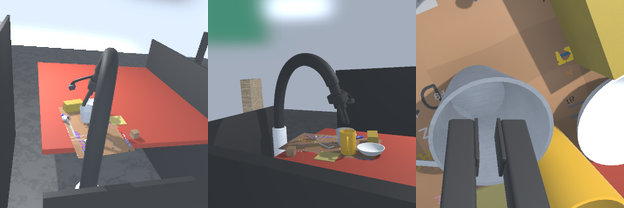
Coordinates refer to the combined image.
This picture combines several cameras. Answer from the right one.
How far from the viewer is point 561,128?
267 millimetres

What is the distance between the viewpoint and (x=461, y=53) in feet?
0.598

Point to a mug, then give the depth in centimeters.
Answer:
(576, 190), 17.4 centimeters

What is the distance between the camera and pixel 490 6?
172 mm

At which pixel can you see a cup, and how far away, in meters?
(487, 111), 0.217 meters

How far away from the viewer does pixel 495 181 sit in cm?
16.6

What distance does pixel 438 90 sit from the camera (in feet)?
0.626

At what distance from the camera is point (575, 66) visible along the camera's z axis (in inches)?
9.16
